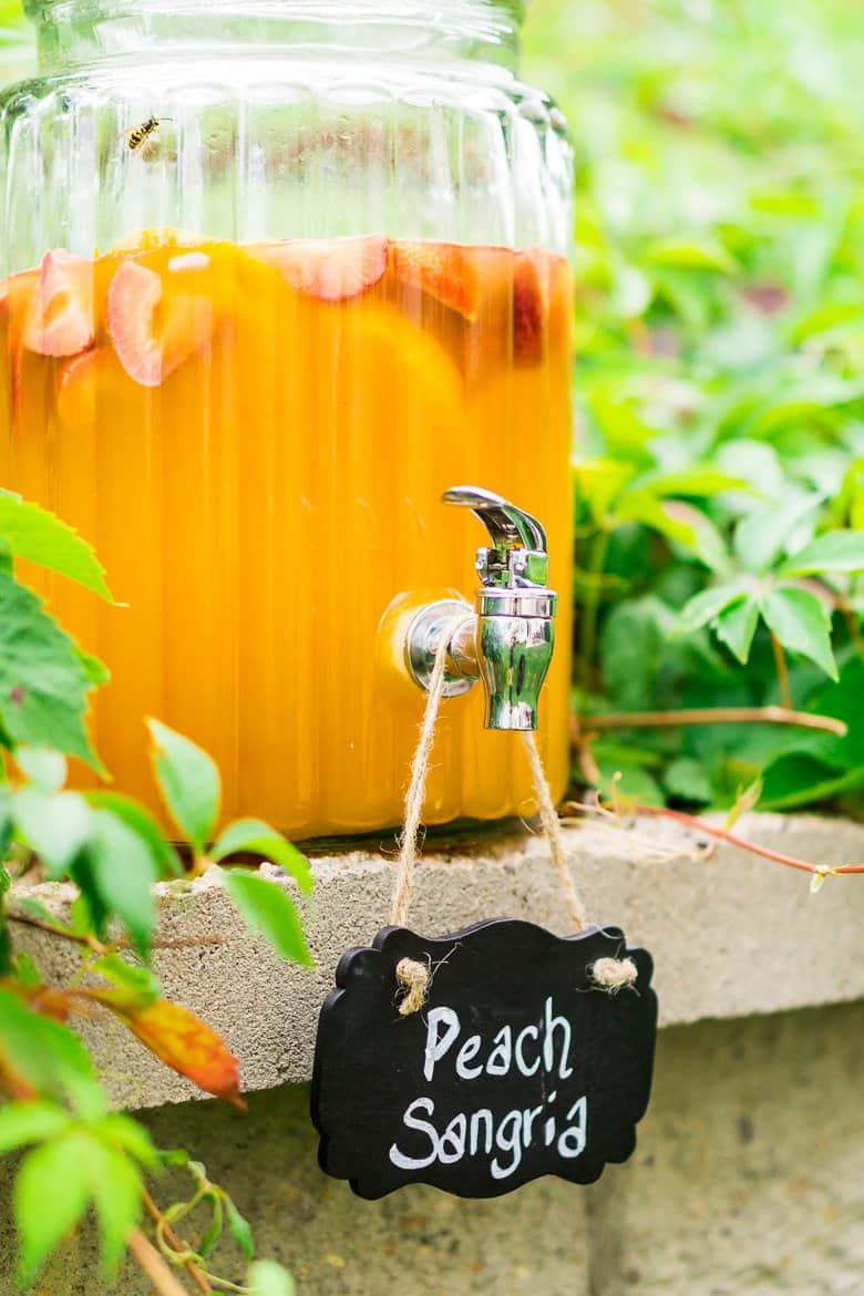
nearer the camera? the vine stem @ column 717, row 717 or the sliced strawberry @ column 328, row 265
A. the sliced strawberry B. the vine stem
A

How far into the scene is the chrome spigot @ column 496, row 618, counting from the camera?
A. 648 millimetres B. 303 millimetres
A

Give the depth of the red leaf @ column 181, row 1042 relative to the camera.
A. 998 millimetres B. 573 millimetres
B

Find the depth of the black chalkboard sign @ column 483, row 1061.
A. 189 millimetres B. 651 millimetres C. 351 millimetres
B

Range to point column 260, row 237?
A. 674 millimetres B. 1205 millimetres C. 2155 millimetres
A

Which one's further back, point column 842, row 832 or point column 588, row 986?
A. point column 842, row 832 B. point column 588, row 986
A

